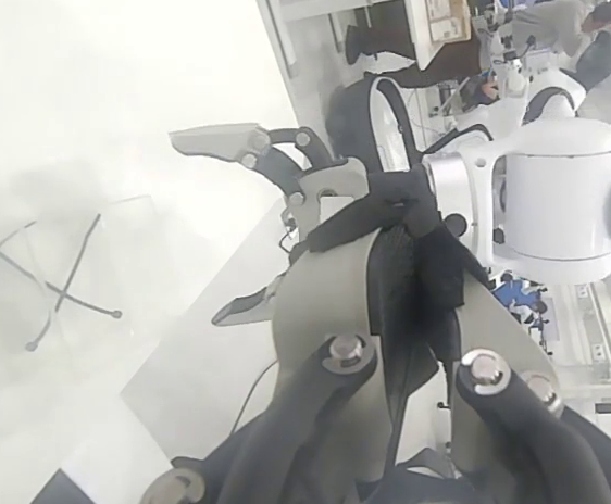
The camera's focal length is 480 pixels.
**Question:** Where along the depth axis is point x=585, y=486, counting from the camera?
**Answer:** ~63 millimetres

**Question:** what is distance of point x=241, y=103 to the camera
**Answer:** ~559 millimetres

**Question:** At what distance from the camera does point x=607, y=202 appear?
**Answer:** ~270 millimetres

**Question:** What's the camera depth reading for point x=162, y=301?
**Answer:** ~427 millimetres

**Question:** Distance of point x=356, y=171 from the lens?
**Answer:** ~290 millimetres

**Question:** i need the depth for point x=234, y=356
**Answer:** ~1658 millimetres

